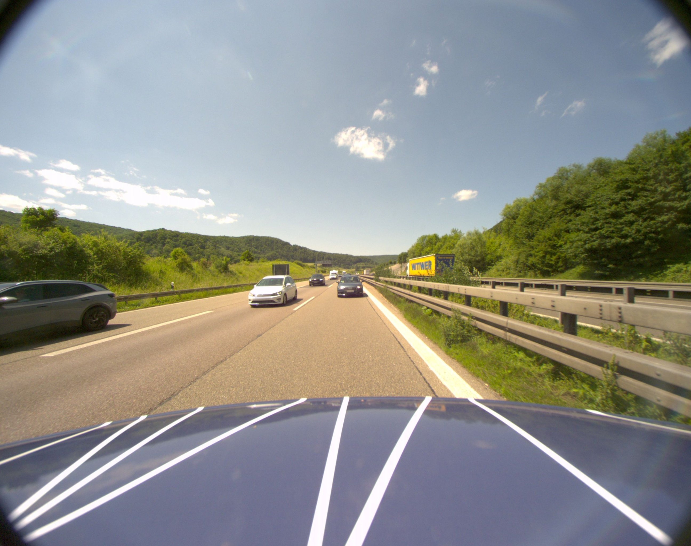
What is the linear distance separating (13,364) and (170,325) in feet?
12.2

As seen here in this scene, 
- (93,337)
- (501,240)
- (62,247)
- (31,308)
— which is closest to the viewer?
(31,308)

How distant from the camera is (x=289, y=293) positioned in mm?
13241

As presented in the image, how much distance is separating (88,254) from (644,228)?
4083cm

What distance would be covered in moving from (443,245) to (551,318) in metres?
75.4

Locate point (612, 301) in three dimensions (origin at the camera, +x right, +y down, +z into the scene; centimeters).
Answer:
(496, 48, 454)

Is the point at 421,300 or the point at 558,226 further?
the point at 558,226

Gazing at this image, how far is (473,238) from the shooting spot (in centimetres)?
4576

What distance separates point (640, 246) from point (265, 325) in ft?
95.1

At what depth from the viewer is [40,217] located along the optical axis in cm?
2099

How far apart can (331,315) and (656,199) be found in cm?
2680

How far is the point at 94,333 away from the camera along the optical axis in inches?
294

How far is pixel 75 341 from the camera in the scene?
22.6 feet

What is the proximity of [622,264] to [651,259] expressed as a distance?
1.63 m

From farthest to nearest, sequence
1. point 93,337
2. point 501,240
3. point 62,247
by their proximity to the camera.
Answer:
point 501,240, point 62,247, point 93,337

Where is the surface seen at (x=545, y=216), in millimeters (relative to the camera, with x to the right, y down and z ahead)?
(28007, -8385, 34273)

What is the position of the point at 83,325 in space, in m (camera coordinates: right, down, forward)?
(-7.78, 1.47, 7.16)

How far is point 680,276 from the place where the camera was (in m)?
17.6

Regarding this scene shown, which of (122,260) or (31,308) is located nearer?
(31,308)

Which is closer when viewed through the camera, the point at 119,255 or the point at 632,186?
the point at 119,255

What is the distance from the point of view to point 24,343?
5898 millimetres

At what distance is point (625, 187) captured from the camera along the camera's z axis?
68.4 ft

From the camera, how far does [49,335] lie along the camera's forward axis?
6.36 m
